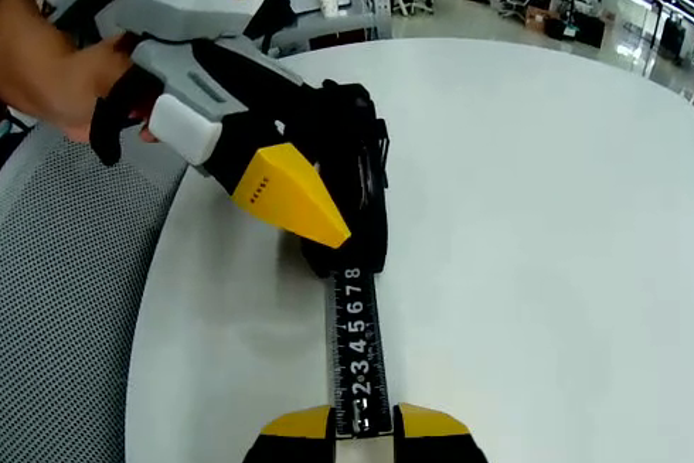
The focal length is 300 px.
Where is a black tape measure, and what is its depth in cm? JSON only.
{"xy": [354, 336], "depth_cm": 13.3}
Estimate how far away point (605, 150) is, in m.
0.22
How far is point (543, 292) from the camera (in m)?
0.15
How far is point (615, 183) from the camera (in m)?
0.20
